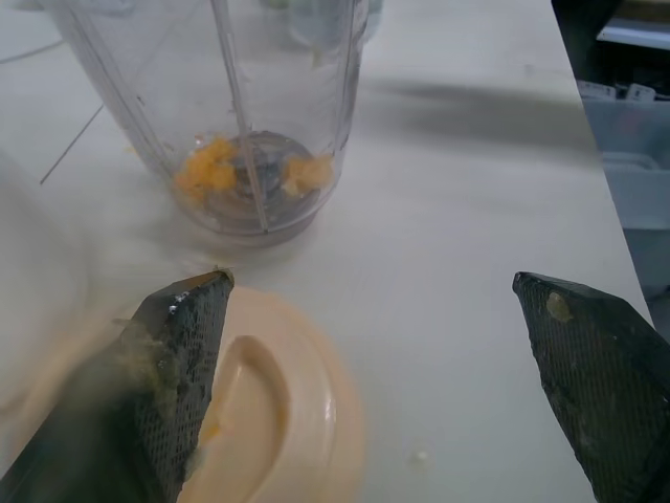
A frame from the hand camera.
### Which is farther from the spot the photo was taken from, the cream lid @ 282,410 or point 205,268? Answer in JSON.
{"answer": "point 205,268"}

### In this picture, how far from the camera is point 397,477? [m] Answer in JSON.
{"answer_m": 0.170}

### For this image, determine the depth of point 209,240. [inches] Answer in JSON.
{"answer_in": 9.6}

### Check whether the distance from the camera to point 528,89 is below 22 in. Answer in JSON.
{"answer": true}

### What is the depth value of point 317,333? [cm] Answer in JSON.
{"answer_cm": 20.7}

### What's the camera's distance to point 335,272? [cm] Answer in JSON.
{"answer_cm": 23.2}

